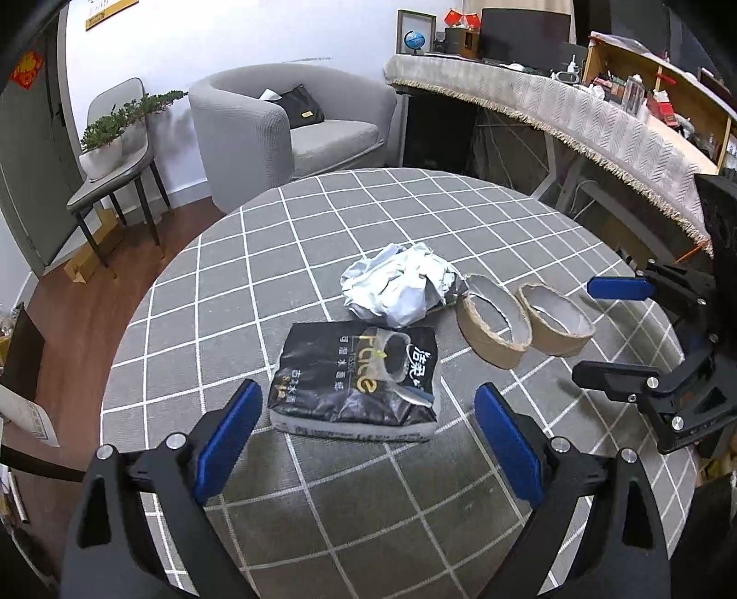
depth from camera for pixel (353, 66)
109.4 cm
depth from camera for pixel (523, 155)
111.9 cm
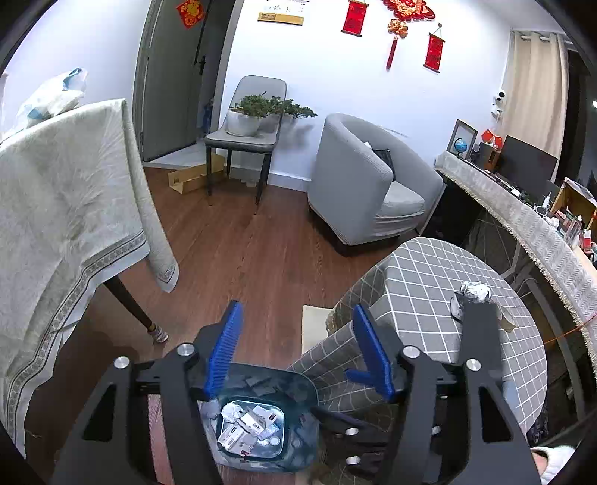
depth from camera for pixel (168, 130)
186.5 cm
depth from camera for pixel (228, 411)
50.0 cm
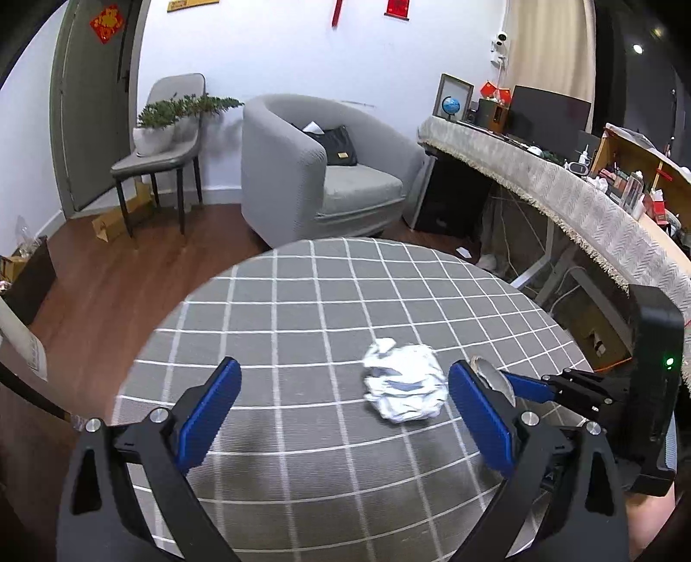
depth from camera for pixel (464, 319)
25.5 cm
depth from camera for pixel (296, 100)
104.5 cm
